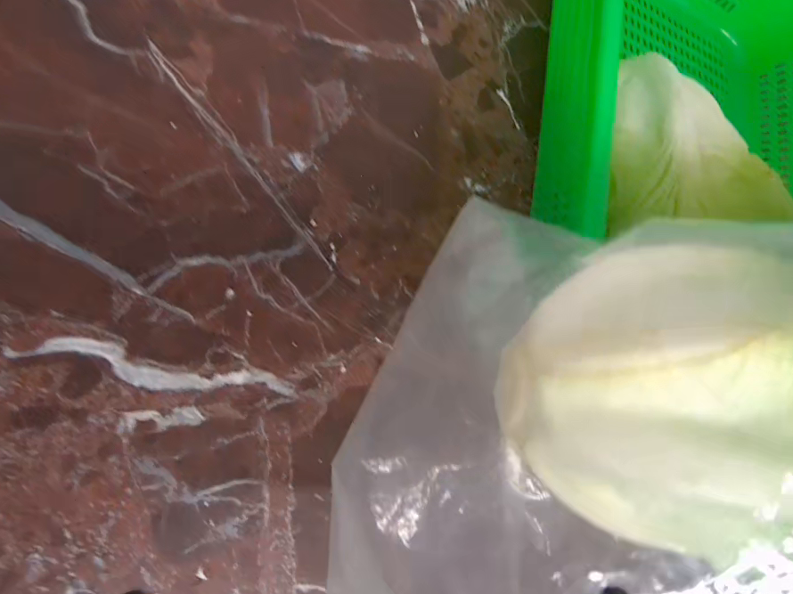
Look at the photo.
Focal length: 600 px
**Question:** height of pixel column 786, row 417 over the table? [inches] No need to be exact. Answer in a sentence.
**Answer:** Measured up from the table, pixel column 786, row 417 is at 7 in.

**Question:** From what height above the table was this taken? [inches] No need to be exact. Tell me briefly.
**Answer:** The camera is 12 in above the table.

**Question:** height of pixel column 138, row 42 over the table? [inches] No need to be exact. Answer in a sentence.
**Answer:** Relative to the table, the height of pixel column 138, row 42 is 0 in.

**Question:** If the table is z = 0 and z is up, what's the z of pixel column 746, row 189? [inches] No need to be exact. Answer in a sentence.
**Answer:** Relative to the table, the height of pixel column 746, row 189 is 4 in.

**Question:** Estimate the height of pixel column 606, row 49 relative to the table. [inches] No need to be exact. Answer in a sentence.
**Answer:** Measured up from the table, pixel column 606, row 49 is at 4 in.

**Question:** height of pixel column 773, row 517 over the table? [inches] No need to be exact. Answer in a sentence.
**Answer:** Measured up from the table, pixel column 773, row 517 is at 7 in.

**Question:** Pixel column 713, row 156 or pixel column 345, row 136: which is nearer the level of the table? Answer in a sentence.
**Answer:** Of pixel column 713, row 156 and pixel column 345, row 136, pixel column 345, row 136 is lower.

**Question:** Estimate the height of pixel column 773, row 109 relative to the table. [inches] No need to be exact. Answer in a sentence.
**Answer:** Measured up from the table, pixel column 773, row 109 is at 1 in.

